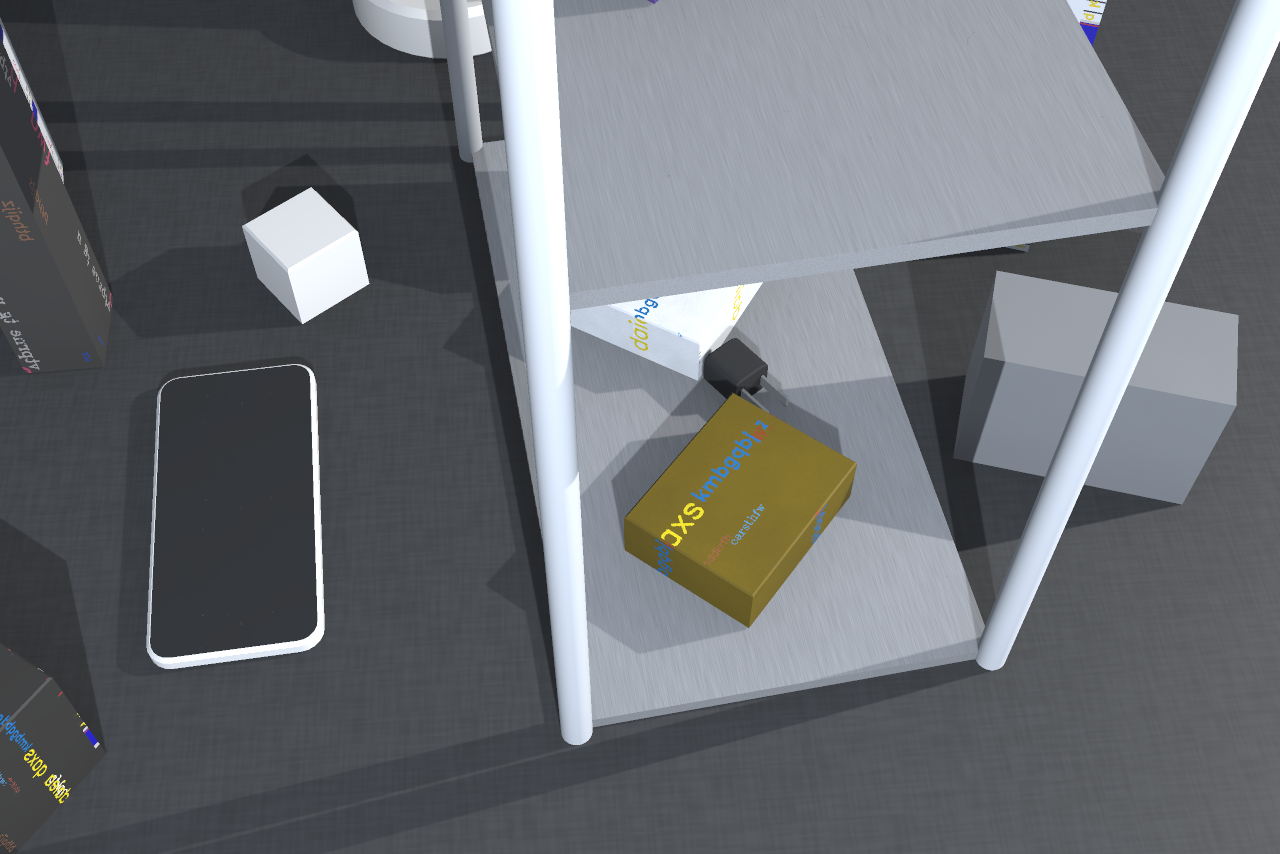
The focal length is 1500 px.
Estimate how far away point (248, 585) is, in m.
0.66
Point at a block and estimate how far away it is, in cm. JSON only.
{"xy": [1050, 369], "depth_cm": 64.2}
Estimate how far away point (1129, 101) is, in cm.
85.2
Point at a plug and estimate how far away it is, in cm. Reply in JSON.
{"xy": [739, 373], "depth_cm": 70.4}
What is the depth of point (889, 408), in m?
0.72
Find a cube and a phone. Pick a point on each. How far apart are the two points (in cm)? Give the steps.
Cube: at (306, 254), depth ≈ 72.7 cm
Phone: at (235, 518), depth ≈ 67.7 cm
Difference across the image ≈ 12.7 cm
Depth difference = 72.7 - 67.7 = 5.0 cm
Total distance = √(difference across the image² + depth difference²) = √(12.7² + 5.0²) = 13.6 cm
